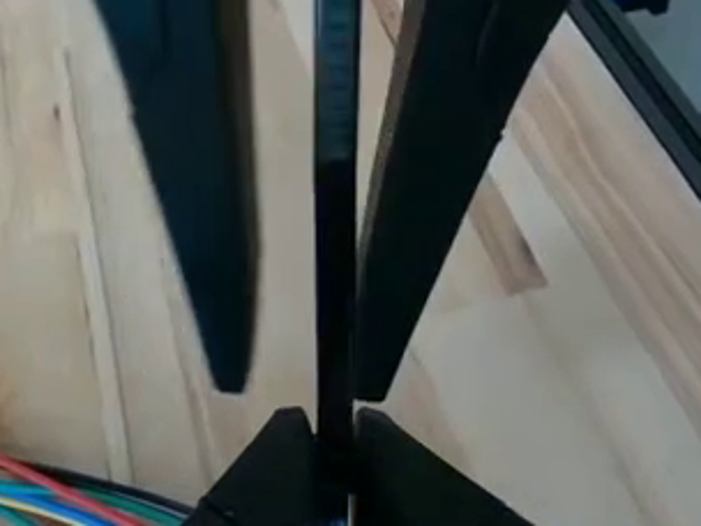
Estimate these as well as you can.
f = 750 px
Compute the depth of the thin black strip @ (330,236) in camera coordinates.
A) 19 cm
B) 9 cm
B)
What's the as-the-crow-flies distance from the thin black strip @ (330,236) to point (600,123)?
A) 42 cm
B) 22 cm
B)
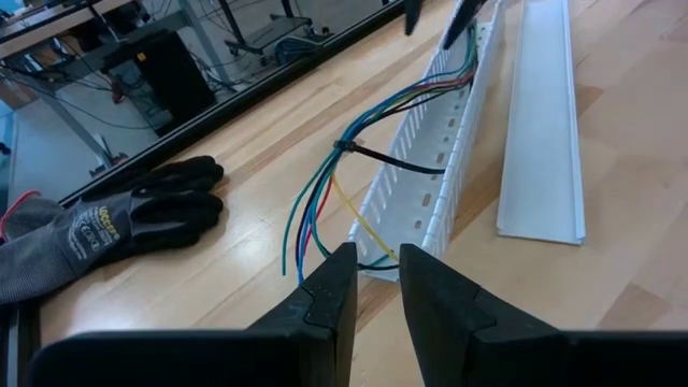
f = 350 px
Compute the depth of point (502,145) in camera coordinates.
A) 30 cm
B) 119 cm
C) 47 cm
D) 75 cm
A)
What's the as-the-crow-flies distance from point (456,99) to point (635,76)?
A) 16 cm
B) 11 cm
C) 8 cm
A)
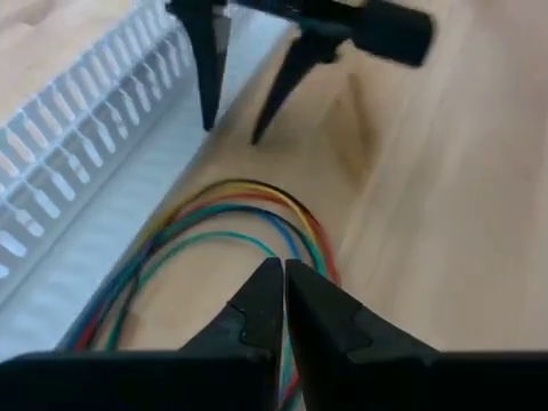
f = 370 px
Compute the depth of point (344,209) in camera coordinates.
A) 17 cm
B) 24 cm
B)
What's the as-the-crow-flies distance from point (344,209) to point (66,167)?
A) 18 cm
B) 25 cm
A)
